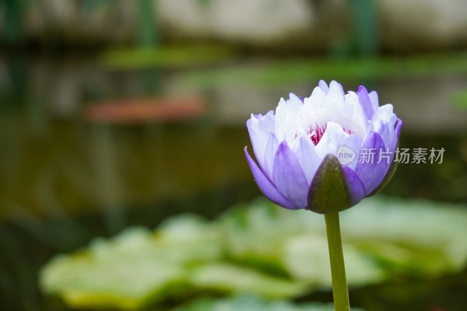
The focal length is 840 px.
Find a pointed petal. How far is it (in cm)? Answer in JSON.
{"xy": [289, 176], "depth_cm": 47.4}
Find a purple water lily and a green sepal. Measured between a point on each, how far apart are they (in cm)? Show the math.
Purple water lily: at (323, 147), depth ≈ 47.9 cm
Green sepal: at (329, 188), depth ≈ 47.1 cm
Gap across the image ≈ 2.4 cm
Depth gap = 47.9 − 47.1 = 0.8 cm
Distance = √(gap across the image² + depth gap²) = √(2.4² + 0.8²) = 2.5 cm
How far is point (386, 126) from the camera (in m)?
0.47
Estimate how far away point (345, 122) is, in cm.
49.7
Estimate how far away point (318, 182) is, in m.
0.47
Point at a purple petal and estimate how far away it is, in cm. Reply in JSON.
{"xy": [392, 164], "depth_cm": 48.6}
